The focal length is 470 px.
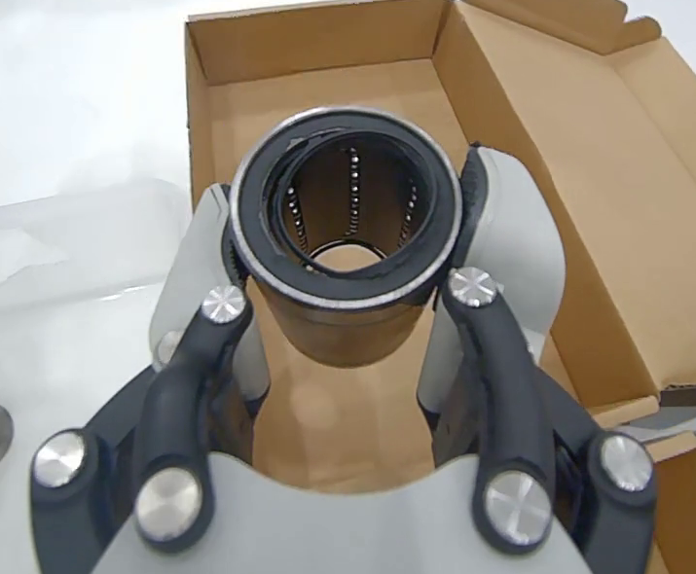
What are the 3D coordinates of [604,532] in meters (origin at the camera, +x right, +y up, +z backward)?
(0.034, -0.033, -0.067)

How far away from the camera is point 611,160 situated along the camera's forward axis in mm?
317

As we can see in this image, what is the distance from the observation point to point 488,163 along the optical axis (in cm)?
10.6

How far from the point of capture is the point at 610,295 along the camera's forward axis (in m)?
0.249

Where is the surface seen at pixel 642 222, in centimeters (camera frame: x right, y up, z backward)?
(19.3, 4.0, -29.4)

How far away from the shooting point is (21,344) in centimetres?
30.0

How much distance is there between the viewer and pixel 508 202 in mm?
101

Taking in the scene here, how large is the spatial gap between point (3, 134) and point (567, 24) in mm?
495

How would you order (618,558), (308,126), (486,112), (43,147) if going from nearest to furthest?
(618,558), (308,126), (486,112), (43,147)

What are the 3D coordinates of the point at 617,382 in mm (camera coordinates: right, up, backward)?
(144, -52, -257)

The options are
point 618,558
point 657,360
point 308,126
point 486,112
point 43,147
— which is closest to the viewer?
point 618,558

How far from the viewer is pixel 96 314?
30.7 cm

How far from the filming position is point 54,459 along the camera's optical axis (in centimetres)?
7.4

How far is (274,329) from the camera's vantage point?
30.5cm

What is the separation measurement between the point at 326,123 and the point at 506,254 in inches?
2.11

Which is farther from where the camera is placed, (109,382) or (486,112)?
(486,112)

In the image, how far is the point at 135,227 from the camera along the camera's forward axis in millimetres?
257

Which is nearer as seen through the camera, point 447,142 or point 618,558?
point 618,558

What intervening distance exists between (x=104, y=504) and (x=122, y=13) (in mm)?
479

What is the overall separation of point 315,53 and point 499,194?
0.321 metres

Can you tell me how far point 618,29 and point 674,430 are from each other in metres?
0.376

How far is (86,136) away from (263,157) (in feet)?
1.062

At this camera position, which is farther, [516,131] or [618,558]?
[516,131]
